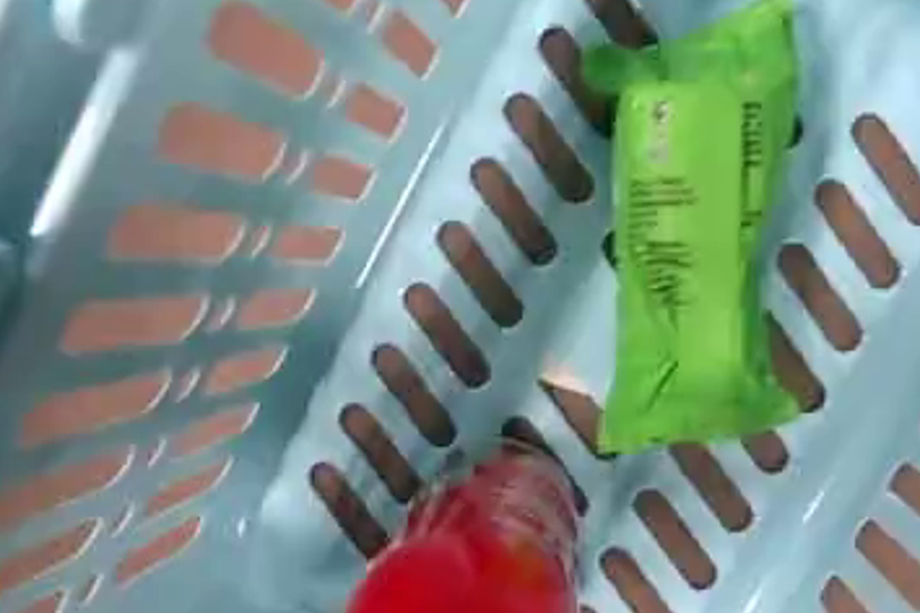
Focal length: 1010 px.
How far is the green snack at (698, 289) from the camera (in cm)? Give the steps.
True size ≈ 11.7 cm
Edge pixels: (691, 32), (703, 442)
Size in the image = sqrt((703 - 691)^2 + (442 - 32)^2) = 410 px
Distance from the camera = focal length * true size / size in the image = 1010 * 11.7 / 410 = 28.8 cm
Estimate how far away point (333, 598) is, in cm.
32.8
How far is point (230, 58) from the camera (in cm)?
17.6
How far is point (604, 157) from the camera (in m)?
0.31
